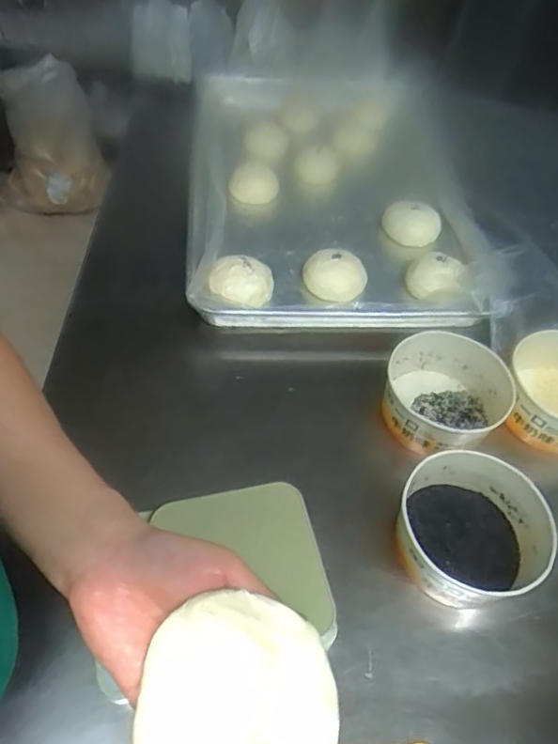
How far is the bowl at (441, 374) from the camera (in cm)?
59.5
